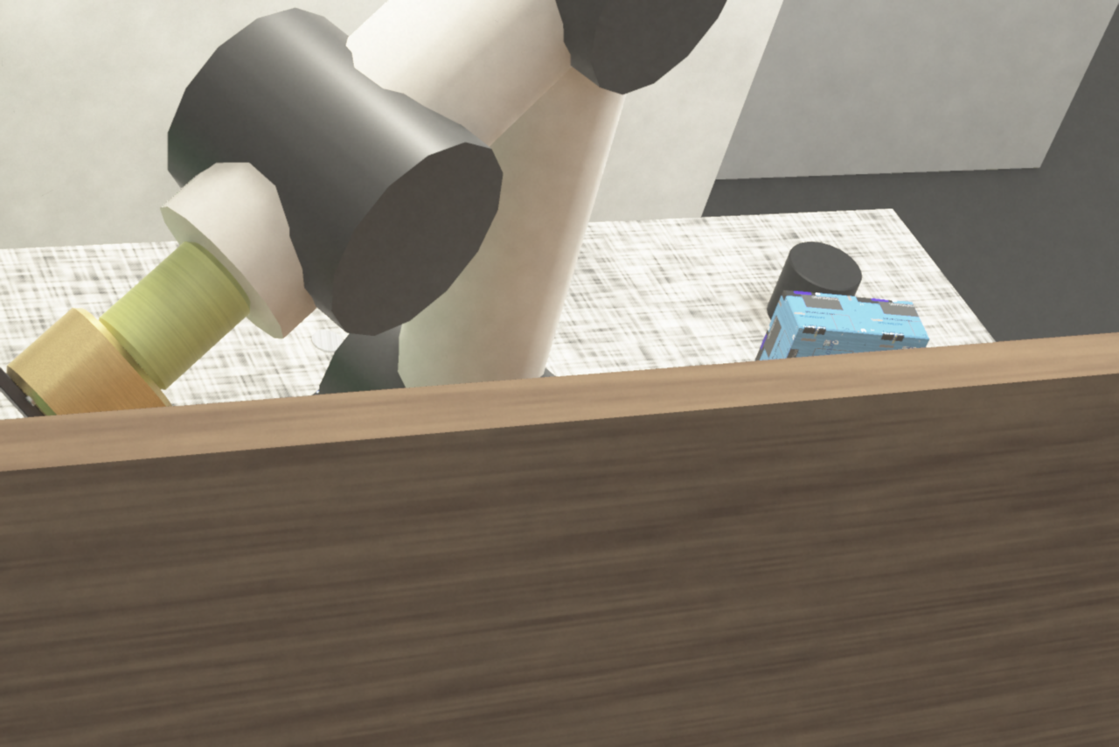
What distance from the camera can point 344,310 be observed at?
1095 millimetres

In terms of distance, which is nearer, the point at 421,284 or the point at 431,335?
the point at 421,284

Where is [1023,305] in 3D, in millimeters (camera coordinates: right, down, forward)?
(653, -95, 3492)

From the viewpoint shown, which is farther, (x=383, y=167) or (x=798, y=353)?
(x=798, y=353)

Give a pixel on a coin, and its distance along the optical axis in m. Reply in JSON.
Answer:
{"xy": [326, 340], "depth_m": 1.670}

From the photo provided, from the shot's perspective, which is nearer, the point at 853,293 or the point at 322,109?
the point at 322,109

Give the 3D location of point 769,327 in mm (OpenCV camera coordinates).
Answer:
(134, -29, 1577)

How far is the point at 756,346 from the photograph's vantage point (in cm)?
180.1

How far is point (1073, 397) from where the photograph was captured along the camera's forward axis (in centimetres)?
84.0

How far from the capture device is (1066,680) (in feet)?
3.181

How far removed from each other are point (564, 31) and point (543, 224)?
0.135 meters

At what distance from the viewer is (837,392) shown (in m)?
0.789

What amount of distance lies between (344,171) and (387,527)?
355mm

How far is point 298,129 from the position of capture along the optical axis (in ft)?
3.545

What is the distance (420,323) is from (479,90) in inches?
8.51

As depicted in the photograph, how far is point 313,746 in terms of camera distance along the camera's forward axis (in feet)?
2.625

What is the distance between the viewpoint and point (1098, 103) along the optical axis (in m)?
4.007

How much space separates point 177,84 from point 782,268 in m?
0.498
